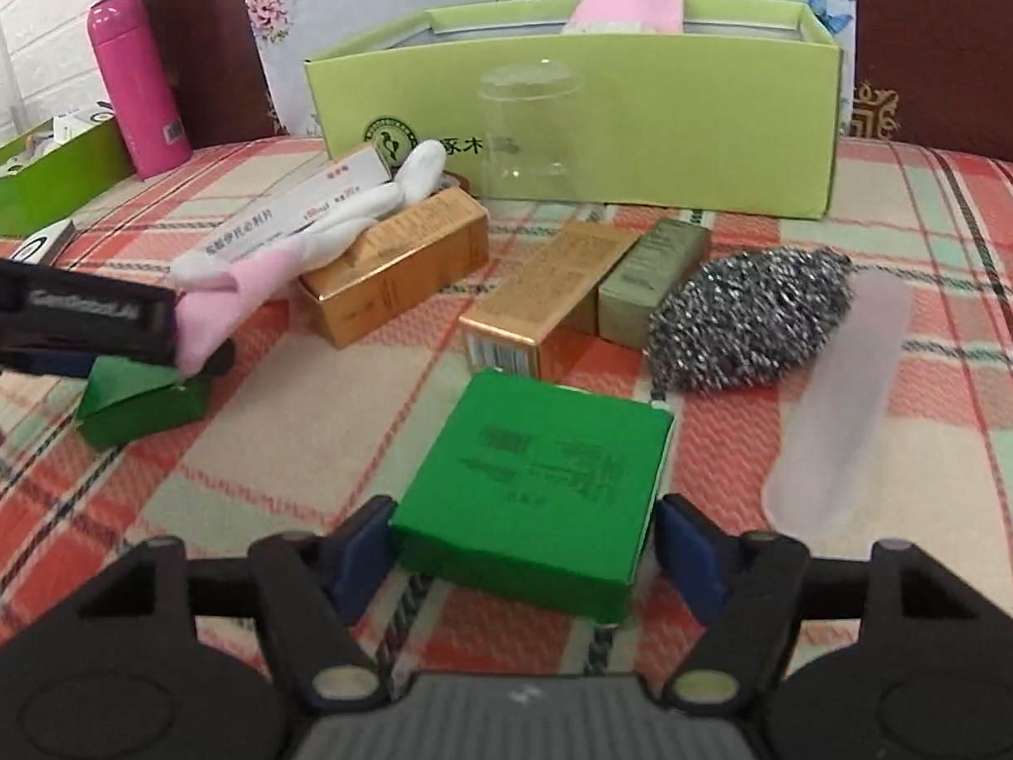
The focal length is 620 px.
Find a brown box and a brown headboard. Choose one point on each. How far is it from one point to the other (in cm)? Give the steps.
Brown box: at (415, 253), depth ≈ 24.2 cm
Brown headboard: at (937, 86), depth ≈ 32.6 cm
Difference in the image plane ≈ 36.4 cm
Depth difference = 32.6 - 24.2 = 8.4 cm
Straight-line distance = √(difference in the image plane² + depth difference²) = √(36.4² + 8.4²) = 37.4 cm
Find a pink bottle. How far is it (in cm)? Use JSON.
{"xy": [117, 22], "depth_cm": 41.7}
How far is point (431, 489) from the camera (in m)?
0.14
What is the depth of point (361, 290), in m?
0.23
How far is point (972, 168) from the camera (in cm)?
30.2
